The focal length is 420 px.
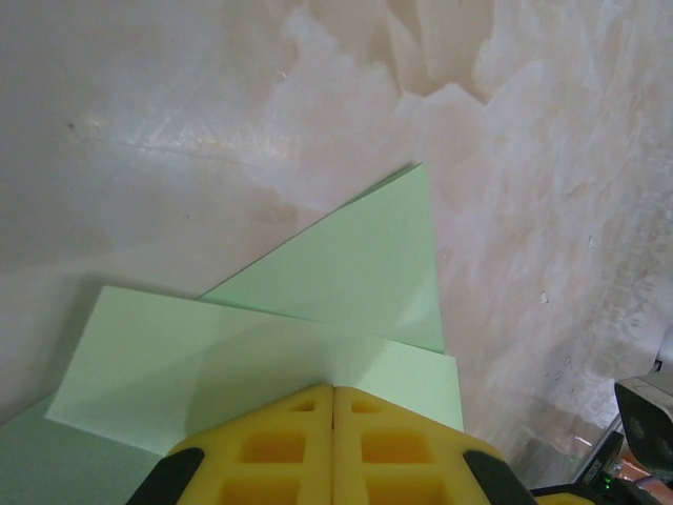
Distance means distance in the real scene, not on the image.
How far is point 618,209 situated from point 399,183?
0.193 m

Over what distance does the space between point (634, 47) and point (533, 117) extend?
0.089 meters

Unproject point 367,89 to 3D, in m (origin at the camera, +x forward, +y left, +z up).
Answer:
(0.078, -0.007, 0.031)

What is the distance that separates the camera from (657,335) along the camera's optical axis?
19.42 inches

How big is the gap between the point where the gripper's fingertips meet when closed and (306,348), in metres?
0.019

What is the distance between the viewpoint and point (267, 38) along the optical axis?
0.204 ft

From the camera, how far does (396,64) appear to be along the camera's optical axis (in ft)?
0.267

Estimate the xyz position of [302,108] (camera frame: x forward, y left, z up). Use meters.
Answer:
(0.070, 0.005, 0.025)

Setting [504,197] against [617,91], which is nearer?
[504,197]

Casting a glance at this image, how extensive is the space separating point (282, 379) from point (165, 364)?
0.025m

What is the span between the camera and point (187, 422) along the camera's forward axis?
7.0 centimetres

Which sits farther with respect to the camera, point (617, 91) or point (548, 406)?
point (548, 406)

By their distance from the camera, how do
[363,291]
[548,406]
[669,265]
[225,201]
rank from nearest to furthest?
1. [225,201]
2. [363,291]
3. [548,406]
4. [669,265]

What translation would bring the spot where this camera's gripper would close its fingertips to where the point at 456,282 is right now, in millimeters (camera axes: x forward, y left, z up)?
(27, -36, 27)

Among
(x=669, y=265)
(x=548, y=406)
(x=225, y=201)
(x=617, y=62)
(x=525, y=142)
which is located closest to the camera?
(x=225, y=201)

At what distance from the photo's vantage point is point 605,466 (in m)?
0.407

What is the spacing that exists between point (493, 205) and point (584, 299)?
13.8cm

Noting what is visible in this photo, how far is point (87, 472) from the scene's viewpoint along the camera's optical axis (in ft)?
0.200

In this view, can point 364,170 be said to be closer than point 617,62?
Yes

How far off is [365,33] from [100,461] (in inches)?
3.27

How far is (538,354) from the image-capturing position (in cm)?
19.4

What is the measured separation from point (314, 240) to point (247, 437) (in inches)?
1.44

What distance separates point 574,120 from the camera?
14.8 cm

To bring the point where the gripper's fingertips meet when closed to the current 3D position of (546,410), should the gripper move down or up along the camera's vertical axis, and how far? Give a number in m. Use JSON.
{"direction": "down", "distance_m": 0.053}

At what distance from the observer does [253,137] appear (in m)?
0.065

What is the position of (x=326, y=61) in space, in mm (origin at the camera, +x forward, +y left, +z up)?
(70, 1, 33)

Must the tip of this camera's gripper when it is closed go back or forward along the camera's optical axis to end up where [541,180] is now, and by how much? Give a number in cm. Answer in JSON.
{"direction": "forward", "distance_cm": 4.8}
